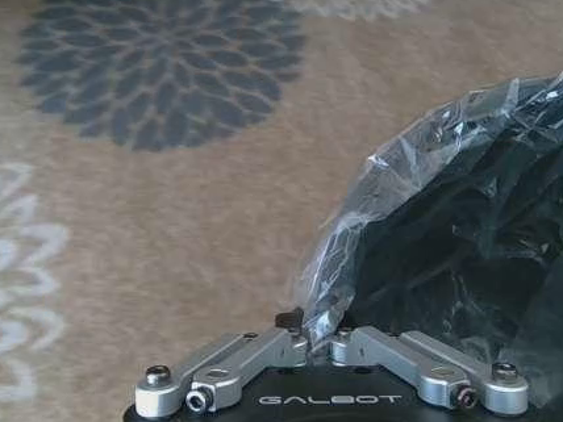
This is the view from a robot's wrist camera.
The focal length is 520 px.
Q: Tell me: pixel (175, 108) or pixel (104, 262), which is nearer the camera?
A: pixel (104, 262)
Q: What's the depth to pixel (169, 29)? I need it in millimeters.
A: 698 mm
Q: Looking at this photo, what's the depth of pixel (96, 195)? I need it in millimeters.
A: 565 mm
